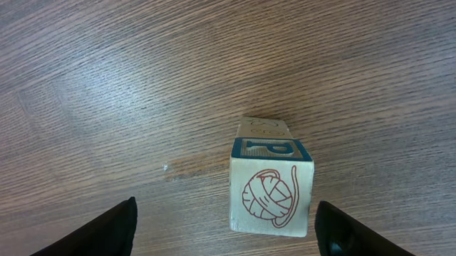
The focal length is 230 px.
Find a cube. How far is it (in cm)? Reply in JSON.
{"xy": [271, 163], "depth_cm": 8.2}
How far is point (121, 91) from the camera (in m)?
0.18
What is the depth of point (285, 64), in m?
0.16
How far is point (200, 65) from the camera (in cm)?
16.5
